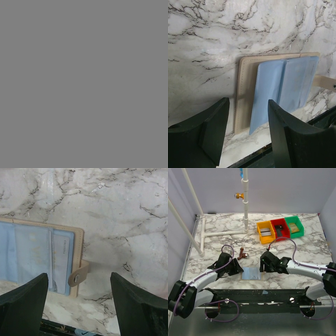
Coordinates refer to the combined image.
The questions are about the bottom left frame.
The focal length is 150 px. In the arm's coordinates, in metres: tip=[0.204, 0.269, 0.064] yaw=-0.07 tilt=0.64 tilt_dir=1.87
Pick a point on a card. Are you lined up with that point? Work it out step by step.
Card: pixel (62, 262)
Where the gripper would land if it went straight down: (83, 270)
Error right in the image ≈ -0.037 m
Error up in the image ≈ -0.001 m
Image right, in the arm's axes = (cos(yaw), sin(yaw)) = (cos(-0.07), sin(-0.07)) = (0.998, -0.070)
Image up, in the arm's axes = (-sin(yaw), cos(yaw)) = (0.070, 0.998)
Move = error right · image right + error up · image up = -0.037 · (0.998, -0.070) + (-0.001) · (0.070, 0.998) = (-0.037, 0.002) m
New position = tip + move = (0.204, 0.269) + (-0.037, 0.002) = (0.167, 0.271) m
Length of the move = √((-0.037)² + 0.002²) = 0.037 m
Lined up (within 0.02 m)? 0.037 ≥ 0.02, so no
